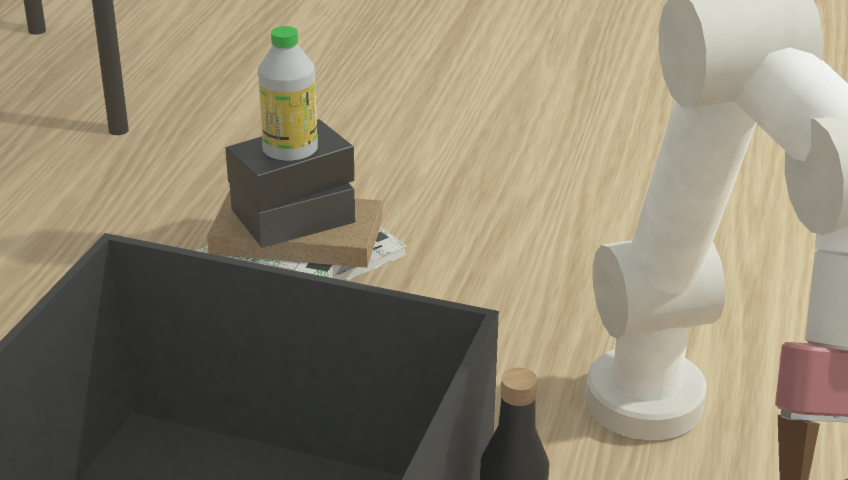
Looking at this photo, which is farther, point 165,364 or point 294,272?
point 165,364

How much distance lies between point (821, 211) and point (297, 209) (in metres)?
0.699

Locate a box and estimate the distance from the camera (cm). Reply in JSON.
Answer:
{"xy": [289, 176], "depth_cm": 165.8}

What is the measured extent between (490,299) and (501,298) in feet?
0.043

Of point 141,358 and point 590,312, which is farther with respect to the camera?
point 590,312

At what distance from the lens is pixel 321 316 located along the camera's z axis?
4.478ft

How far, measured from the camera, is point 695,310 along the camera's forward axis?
4.672ft

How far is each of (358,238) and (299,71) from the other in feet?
0.709

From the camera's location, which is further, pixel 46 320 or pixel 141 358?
pixel 141 358

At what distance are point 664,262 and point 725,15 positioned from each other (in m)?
0.296

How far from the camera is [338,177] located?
1.700 m

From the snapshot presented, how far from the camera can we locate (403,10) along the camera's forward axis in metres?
2.391

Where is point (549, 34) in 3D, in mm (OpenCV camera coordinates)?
(201, -329, 2316)

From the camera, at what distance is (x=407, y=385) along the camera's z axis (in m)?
1.375

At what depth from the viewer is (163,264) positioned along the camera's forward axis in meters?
1.395

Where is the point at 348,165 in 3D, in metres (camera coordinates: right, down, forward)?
(-0.089, -0.088, 1.700)

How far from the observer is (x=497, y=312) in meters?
1.304

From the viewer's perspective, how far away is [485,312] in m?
1.303
